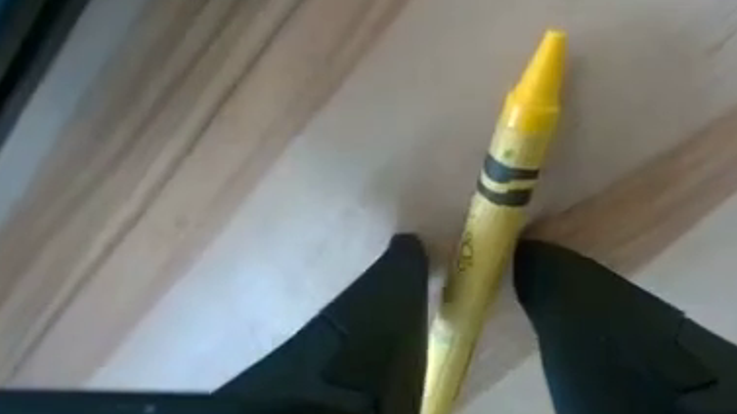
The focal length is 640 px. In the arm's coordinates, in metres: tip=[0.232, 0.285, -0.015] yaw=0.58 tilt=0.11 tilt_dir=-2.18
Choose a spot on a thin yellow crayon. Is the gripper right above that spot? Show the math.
Thin yellow crayon: at (501, 192)
Going straight down, the gripper lands at: (490, 269)
Offset right in the image ≈ 0.001 m
Offset up in the image ≈ 0.022 m
Image right, in the arm's axes = (cos(yaw), sin(yaw)) = (cos(0.58), sin(0.58)) = (0.836, 0.548)
Image up, in the arm's axes = (-sin(yaw), cos(yaw)) = (-0.548, 0.836)
Move = offset right × image right + offset up × image up = 0.001 × (0.836, 0.548) + 0.022 × (-0.548, 0.836) = (-0.011, 0.019) m
Goal = tip + move = (0.232, 0.285) + (-0.011, 0.019) = (0.221, 0.304) m
Distance to move = √((-0.011)² + 0.019²) = 0.022 m
Lined up (within 0.02 m)? 0.022 ≥ 0.02, so no
